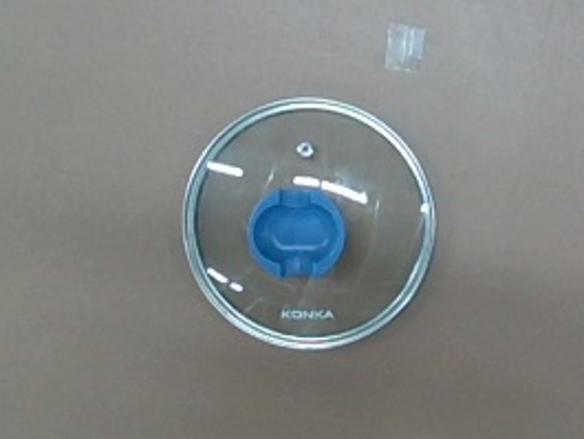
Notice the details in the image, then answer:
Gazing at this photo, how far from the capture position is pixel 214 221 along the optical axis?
60.3 cm

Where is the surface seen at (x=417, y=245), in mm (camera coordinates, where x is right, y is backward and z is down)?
(87, -582, 18)

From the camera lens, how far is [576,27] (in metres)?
0.55

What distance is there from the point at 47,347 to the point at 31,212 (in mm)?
95

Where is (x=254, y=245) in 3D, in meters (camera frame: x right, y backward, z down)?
(-0.022, -0.550, 0.016)

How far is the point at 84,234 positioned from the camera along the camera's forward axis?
62.0 centimetres

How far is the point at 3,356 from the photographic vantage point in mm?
641

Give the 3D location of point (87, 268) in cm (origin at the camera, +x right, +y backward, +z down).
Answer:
(-14.0, -62.3, 3.2)

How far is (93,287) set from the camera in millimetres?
624

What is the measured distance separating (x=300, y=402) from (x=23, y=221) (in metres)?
0.23

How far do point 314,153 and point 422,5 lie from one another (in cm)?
12.4

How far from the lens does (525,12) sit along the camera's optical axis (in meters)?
0.55

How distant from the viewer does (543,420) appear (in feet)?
1.91

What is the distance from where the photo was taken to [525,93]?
557 millimetres

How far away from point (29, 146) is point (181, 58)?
0.12 m

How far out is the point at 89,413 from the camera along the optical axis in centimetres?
63.6

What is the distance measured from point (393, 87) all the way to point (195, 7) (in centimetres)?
14.6

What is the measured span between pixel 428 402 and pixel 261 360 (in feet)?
0.39
